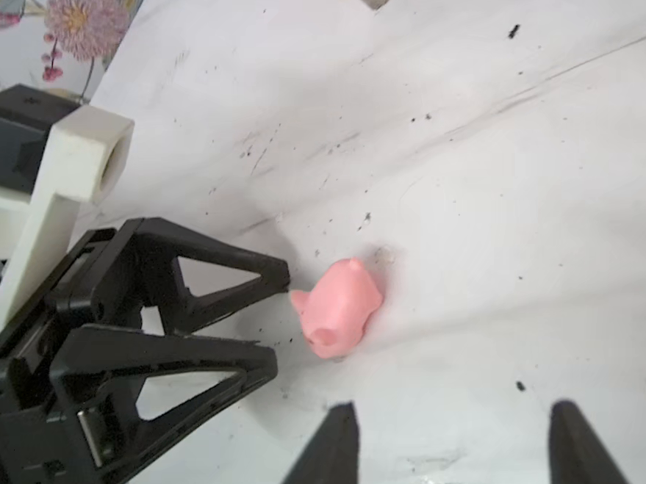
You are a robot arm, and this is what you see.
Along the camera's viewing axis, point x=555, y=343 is 7.3 in out.
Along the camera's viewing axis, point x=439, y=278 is 9.2 in out.
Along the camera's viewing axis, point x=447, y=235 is 9.3 in out.
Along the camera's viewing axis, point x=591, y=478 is 2.8 in out.
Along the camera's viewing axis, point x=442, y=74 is 10.2 in out.
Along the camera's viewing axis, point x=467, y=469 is 8.1 in out.
